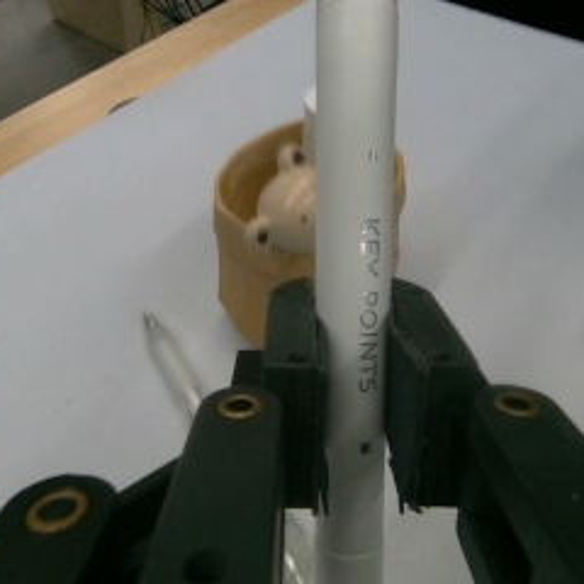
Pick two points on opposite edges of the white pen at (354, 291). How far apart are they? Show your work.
Physical size ≈ 1.3 cm
Edge pixels: (315, 291), (390, 292)
Size in the image = √((390 - 315)² + (292 - 291)²) = 75 px
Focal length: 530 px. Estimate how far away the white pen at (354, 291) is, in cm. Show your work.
Distance from the camera = focal length × physical size / size in the image = 530 × 1.3 / 75 = 9.2 cm
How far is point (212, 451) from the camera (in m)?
0.063
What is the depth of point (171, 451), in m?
0.222
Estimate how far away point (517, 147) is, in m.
0.327
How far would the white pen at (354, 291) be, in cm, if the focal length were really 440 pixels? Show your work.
Distance from the camera = focal length × physical size / size in the image = 440 × 1.3 / 75 = 7.6 cm
